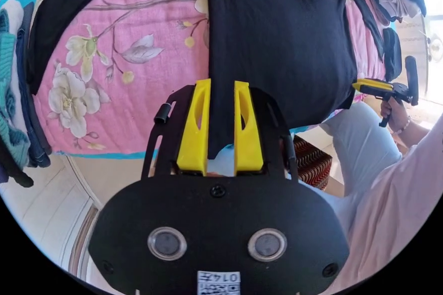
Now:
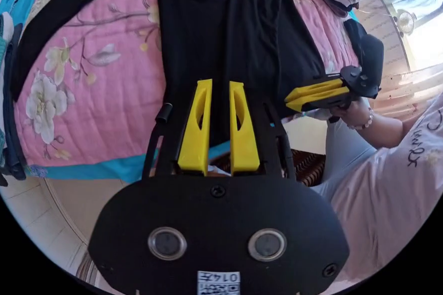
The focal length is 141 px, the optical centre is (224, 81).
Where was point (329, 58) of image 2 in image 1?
[362, 69]
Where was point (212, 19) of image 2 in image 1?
[268, 16]
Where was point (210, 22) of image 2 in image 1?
[265, 19]
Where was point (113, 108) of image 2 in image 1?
[154, 109]
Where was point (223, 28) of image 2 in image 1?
[277, 29]
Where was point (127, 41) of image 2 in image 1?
[169, 33]
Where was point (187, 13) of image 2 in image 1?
[242, 6]
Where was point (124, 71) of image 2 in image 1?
[167, 71]
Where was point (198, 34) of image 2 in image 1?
[252, 34]
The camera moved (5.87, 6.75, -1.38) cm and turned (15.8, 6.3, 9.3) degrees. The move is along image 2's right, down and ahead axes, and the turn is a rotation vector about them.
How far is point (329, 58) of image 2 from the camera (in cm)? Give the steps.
Match in image 1: (362, 69)
Lens distortion: too large to triangulate
Estimated depth ≈ 40.1 cm
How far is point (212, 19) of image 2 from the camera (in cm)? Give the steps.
Match in image 1: (268, 16)
Lens distortion: too large to triangulate
Estimated depth ≈ 26.4 cm
